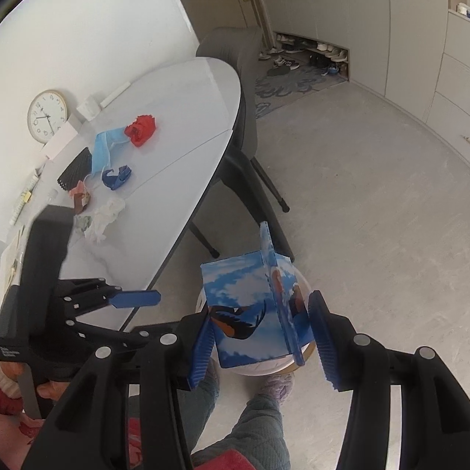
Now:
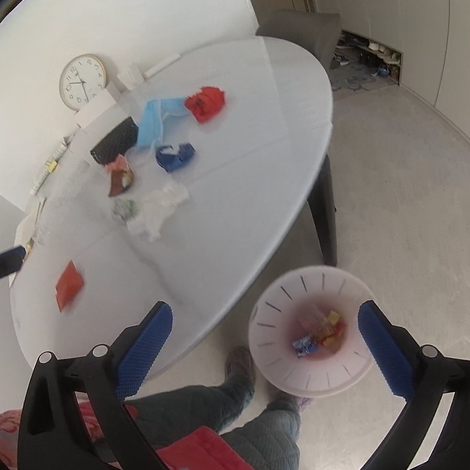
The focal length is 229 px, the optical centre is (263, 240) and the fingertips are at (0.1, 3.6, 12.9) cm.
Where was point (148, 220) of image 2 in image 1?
[96, 227]
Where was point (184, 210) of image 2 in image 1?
[124, 218]
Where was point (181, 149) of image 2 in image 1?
[120, 170]
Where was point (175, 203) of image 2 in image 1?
[116, 212]
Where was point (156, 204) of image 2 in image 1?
[102, 215]
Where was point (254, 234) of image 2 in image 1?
[166, 229]
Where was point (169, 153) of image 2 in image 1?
[112, 175]
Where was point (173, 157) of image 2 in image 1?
[116, 177]
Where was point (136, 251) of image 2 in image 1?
[92, 254]
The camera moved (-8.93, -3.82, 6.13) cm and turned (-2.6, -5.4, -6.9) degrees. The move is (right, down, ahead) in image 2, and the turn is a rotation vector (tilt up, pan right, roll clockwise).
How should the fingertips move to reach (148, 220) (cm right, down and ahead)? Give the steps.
In image 1: (96, 227)
Lens distortion: too large to triangulate
Depth by eye ~ 25.8 cm
Right of the camera ~ -14.3 cm
Down from the camera ~ -2.5 cm
From the fingertips = (right, down, depth) - fingertips = (-14.3, -2.5, 25.8) - (0.1, 3.6, 12.9) = (-14.4, -6.1, 12.9) cm
If I closed now, would that point be between the fingertips? no
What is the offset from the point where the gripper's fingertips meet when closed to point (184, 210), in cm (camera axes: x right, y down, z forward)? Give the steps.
In image 1: (124, 218)
Lens distortion: too large to triangulate
Depth by eye ~ 27.2 cm
Right of the camera ~ -9.9 cm
Down from the camera ~ -3.7 cm
From the fingertips = (right, down, depth) - fingertips = (-9.9, -3.7, 27.2) - (0.1, 3.6, 12.9) = (-10.0, -7.3, 14.3) cm
If I closed now, would that point be between the fingertips? no
